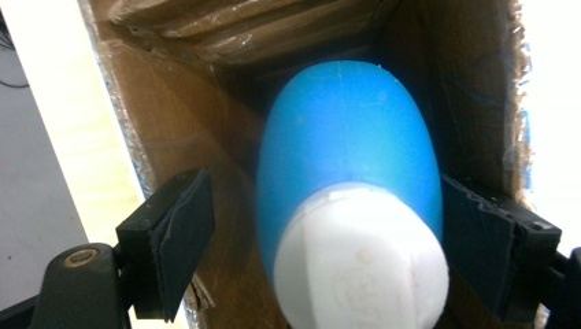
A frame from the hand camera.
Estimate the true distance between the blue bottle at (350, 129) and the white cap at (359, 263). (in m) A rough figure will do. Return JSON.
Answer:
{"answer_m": 0.03}
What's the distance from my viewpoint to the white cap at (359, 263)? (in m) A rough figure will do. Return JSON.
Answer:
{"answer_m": 0.05}
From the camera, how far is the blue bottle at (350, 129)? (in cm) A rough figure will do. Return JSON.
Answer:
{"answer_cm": 7}
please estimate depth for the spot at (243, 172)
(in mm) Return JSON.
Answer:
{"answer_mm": 157}
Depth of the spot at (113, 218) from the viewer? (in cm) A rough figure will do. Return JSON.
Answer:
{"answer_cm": 30}
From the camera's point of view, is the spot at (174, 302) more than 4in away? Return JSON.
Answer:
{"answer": false}
